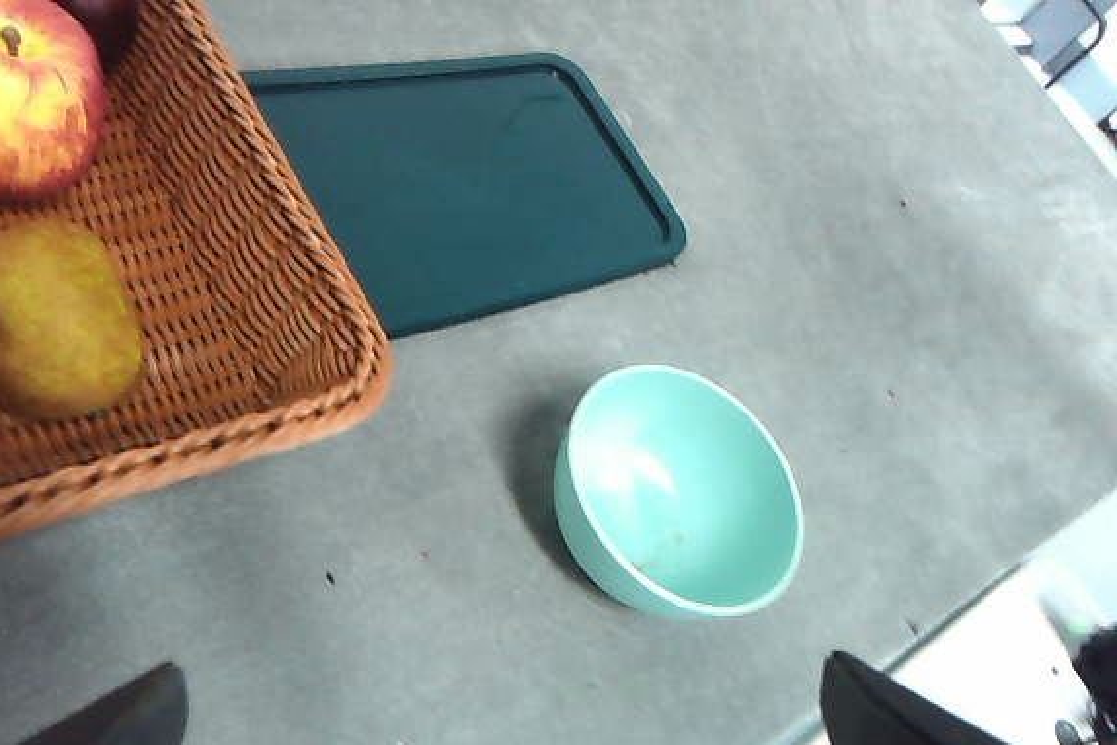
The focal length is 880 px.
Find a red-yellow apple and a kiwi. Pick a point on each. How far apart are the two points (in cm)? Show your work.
Red-yellow apple: at (2, 92), depth ≈ 31.3 cm
Kiwi: at (55, 318), depth ≈ 30.0 cm
Offset in the image plane ≈ 8.6 cm
Depth offset = 31.3 - 30.0 = 1.3 cm
Distance = sqrt(offset in the image plane^2 + depth offset^2) = sqrt(8.6^2 + 1.3^2) = 8.7 cm
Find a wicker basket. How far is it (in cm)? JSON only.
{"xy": [240, 293], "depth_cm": 37.8}
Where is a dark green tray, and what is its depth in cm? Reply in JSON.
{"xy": [455, 186], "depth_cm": 48.9}
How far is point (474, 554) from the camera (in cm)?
39.4
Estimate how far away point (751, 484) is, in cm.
43.2
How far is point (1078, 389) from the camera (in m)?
0.672
